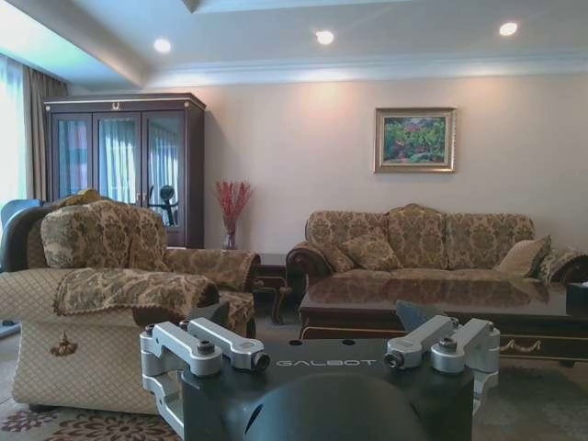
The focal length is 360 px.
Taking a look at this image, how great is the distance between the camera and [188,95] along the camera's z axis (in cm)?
326.3

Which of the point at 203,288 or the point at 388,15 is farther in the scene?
the point at 388,15

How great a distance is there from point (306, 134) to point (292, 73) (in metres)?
0.630

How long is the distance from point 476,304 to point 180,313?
1.302 metres

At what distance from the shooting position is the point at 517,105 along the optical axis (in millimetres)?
3334

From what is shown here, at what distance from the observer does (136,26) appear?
2.896 meters

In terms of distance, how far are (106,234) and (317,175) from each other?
7.283 ft

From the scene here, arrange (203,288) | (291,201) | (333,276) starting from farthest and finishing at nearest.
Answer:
(291,201) → (333,276) → (203,288)

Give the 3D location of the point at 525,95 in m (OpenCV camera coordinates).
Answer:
(2.146, -1.223, 3.323)

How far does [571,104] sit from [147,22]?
147.69 inches

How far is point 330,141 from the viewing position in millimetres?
3549

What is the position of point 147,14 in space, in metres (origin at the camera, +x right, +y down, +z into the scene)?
(-1.120, -1.617, 2.725)

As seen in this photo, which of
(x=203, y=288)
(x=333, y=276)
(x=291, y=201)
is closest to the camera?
(x=203, y=288)

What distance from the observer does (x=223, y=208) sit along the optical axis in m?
3.498

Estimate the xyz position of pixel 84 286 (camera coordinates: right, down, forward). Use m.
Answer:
(-0.819, 0.232, 1.399)

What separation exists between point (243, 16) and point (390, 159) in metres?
1.791

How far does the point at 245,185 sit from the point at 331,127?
1.016m

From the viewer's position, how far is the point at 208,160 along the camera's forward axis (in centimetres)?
368.8

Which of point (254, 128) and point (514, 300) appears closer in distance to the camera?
point (514, 300)

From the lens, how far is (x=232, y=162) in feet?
12.015

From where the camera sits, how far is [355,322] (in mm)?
1597

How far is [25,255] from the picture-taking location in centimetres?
153.2

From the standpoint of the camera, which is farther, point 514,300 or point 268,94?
point 268,94
